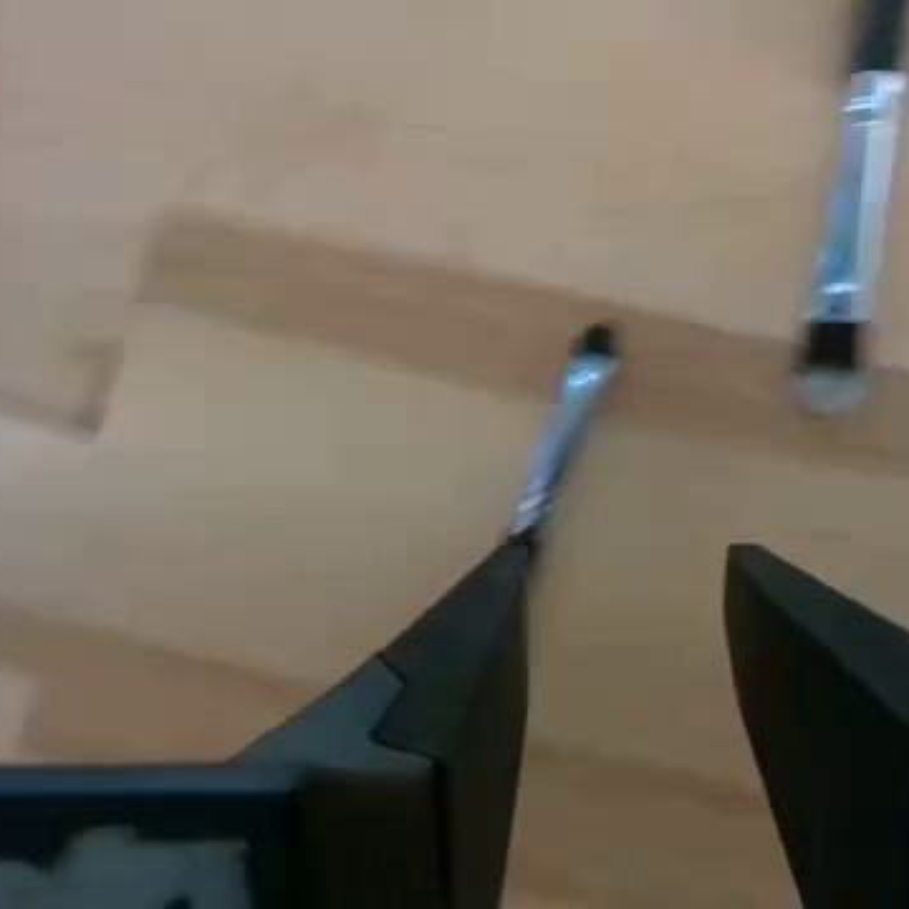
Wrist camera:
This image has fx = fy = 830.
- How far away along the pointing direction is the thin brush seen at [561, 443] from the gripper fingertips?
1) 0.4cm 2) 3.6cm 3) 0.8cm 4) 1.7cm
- 2
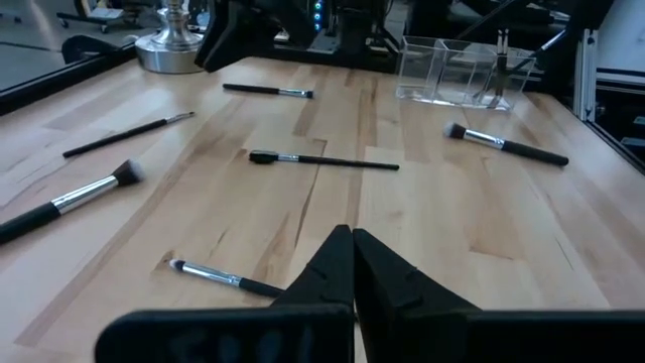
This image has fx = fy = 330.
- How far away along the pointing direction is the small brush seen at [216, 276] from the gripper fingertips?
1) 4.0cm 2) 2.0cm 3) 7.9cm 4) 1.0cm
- 3
